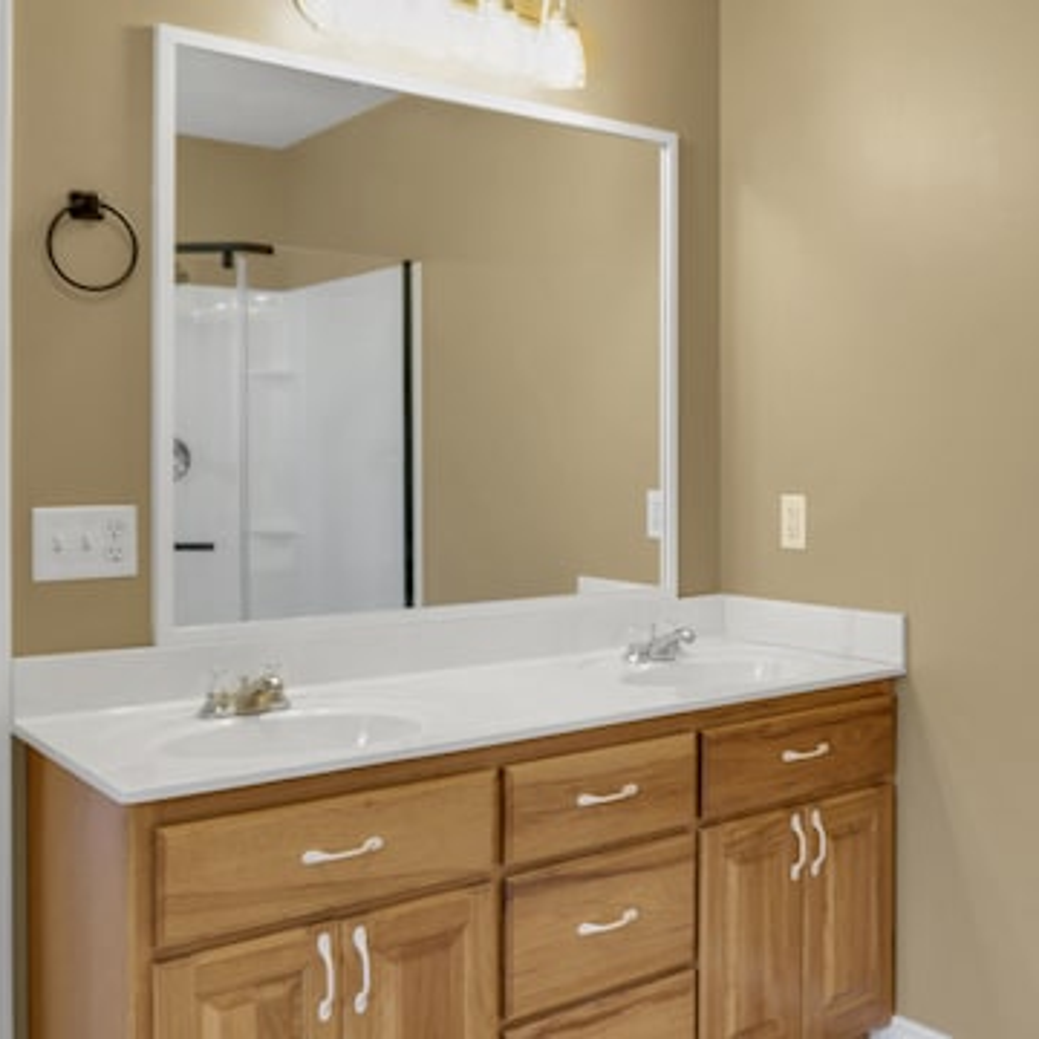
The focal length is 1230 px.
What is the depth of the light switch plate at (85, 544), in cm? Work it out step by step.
Edges: (31, 542), (138, 542)
Actual span ≈ 17.8 cm
Apparent span = 138 − 31 = 107 px
Distance = focal length × actual span ÷ apparent span = 1230 × 17.8 ÷ 107 = 204.6 cm
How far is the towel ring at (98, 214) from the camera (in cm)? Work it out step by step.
Edges: (91, 190), (91, 294)
Actual span ≈ 17.1 cm
Apparent span = 294 − 190 = 104 px
Distance = focal length × actual span ÷ apparent span = 1230 × 17.1 ÷ 104 = 202.2 cm
